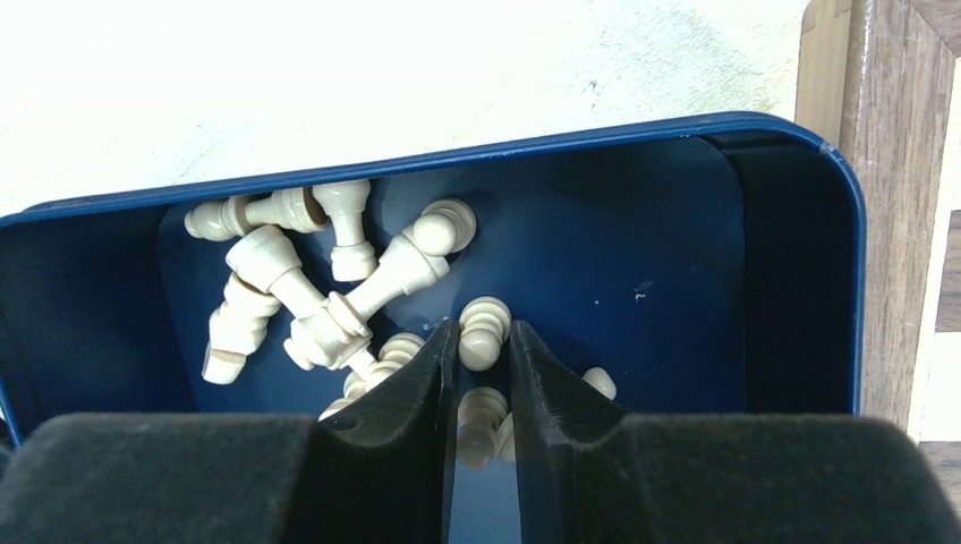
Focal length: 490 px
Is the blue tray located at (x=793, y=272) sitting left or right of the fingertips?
right
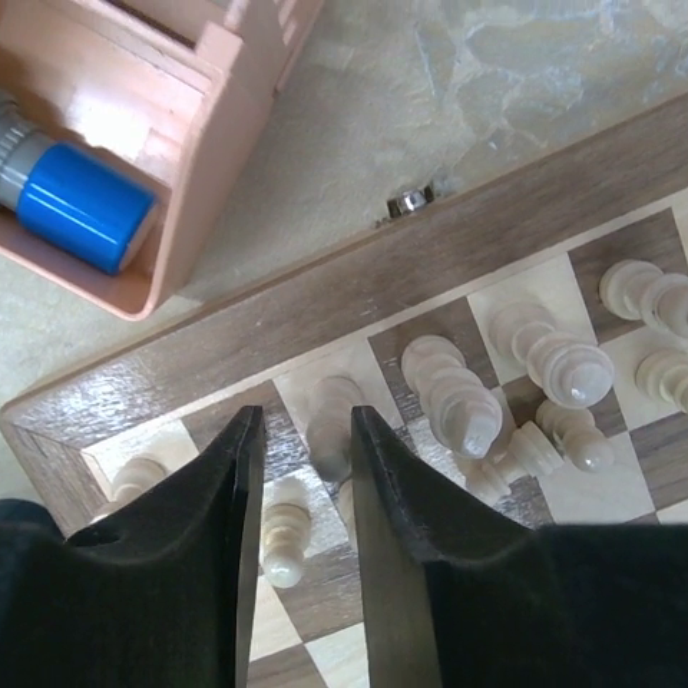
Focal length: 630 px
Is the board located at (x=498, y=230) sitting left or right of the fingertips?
right
